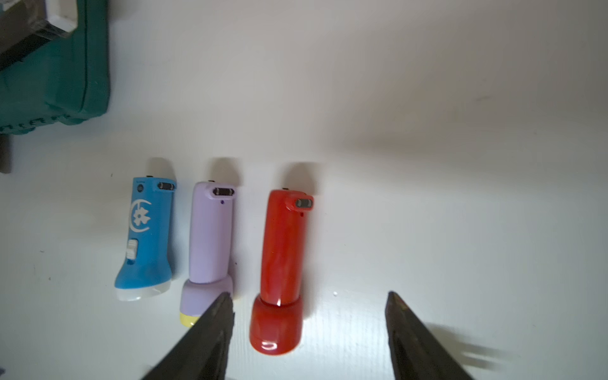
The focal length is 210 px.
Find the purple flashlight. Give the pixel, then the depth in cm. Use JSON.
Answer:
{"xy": [210, 237], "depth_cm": 20.0}

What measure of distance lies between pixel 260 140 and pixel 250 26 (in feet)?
0.376

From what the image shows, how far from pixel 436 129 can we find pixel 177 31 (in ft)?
0.988

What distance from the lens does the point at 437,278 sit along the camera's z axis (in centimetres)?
17.1

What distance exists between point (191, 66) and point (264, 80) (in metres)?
0.099

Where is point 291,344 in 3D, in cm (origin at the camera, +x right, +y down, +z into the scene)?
(-1.5, 12.1, 17.5)

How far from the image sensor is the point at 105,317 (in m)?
0.275

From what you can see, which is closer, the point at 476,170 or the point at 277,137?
the point at 476,170

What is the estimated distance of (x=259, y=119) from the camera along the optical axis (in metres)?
0.219

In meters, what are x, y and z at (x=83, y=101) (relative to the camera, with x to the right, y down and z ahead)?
(-0.273, -0.095, 0.257)

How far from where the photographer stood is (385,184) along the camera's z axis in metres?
0.184

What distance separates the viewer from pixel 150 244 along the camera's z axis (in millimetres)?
222

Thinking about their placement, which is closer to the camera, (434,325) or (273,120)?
(434,325)

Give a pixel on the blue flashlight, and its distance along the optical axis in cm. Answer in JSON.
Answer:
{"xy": [145, 237], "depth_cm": 22.0}

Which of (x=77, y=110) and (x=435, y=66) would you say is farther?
(x=77, y=110)

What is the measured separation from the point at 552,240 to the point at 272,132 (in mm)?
236

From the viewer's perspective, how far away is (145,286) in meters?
0.213

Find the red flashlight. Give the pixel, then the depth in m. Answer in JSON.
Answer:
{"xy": [283, 250], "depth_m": 0.177}

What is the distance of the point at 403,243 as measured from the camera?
0.179m

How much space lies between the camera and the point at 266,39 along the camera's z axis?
0.722 feet
